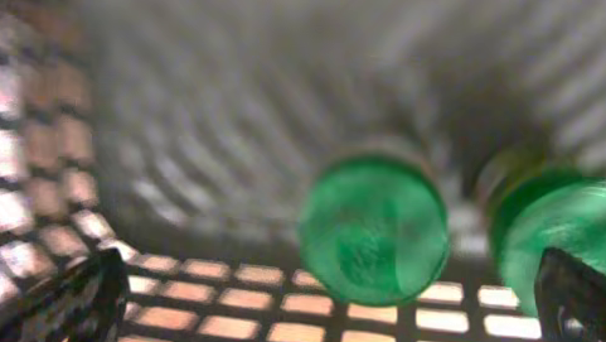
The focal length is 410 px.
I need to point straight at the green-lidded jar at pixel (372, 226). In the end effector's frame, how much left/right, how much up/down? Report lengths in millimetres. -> Right 15 millimeters, down 41 millimeters
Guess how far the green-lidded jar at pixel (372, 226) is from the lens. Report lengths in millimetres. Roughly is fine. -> About 172 millimeters
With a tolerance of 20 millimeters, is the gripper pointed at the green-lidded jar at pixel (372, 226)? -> No
